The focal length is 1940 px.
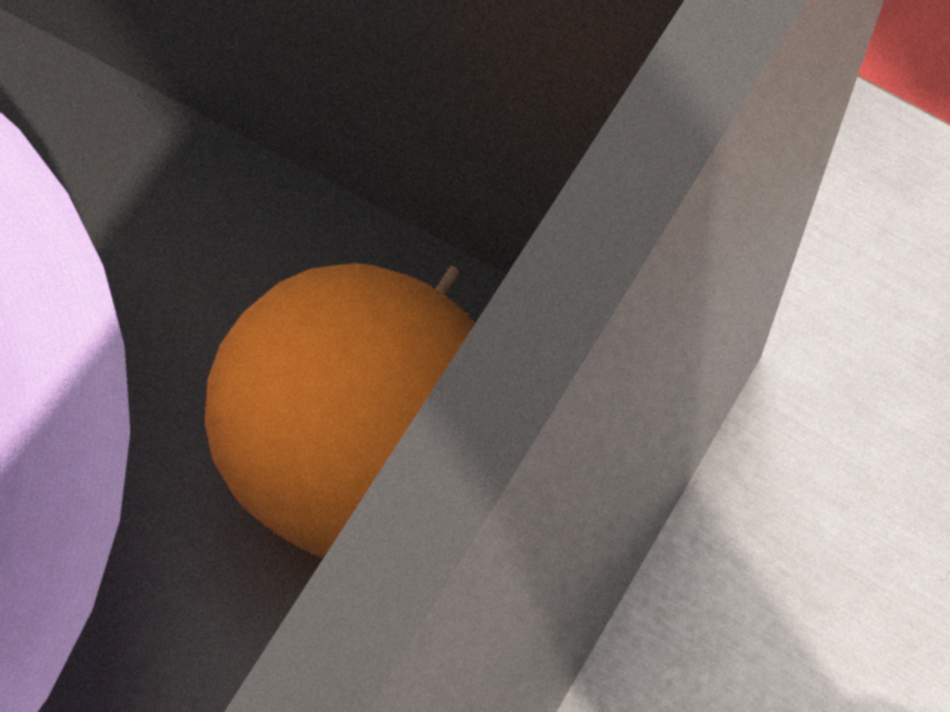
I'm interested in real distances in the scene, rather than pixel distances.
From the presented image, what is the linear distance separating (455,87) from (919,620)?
0.16 m

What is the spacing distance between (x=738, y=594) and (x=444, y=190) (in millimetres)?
116

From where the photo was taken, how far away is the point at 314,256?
1.568 feet

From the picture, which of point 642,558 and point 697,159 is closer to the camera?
point 697,159

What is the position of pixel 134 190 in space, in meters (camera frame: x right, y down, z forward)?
(-0.085, -0.041, 0.485)

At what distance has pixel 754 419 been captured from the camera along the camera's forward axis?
464 millimetres

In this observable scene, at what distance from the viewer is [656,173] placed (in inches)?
9.45

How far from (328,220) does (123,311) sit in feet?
0.18

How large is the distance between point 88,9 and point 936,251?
21.8cm

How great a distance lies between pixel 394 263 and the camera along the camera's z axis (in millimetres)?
477

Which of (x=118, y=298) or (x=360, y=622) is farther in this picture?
(x=118, y=298)

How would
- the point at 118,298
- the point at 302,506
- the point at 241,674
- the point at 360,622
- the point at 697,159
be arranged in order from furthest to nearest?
the point at 118,298
the point at 241,674
the point at 302,506
the point at 697,159
the point at 360,622

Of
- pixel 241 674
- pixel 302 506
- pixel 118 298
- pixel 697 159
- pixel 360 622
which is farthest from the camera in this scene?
pixel 118 298

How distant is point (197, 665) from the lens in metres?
0.44

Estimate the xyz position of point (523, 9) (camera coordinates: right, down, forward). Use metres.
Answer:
(0.009, -0.066, 0.371)

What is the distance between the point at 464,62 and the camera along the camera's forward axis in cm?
40.0

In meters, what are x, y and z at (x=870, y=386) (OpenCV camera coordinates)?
(0.095, 0.007, 0.468)

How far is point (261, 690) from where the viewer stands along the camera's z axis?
0.21 meters

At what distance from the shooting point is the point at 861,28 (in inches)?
12.71

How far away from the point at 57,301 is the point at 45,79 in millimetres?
116

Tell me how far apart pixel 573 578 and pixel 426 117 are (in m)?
0.14

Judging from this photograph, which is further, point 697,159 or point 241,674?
point 241,674

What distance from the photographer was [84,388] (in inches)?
15.54
